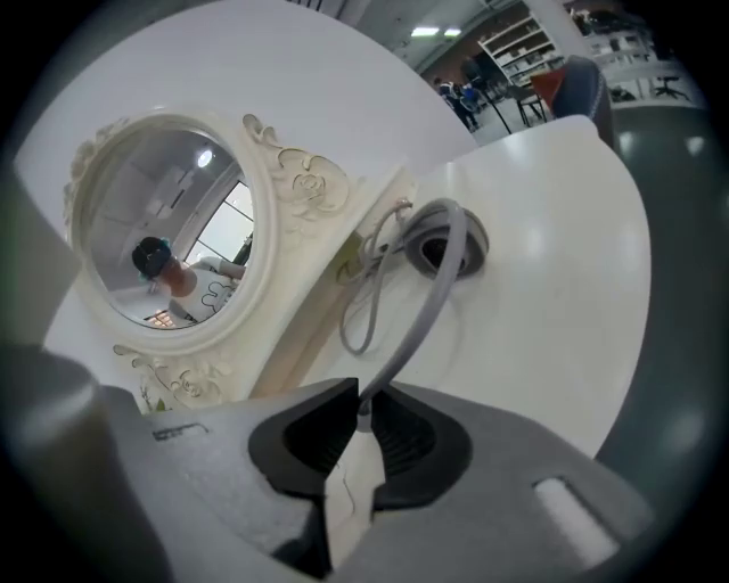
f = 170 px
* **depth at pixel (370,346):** 20 centimeters
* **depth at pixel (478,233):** 11 centimeters
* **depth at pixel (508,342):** 9 centimeters
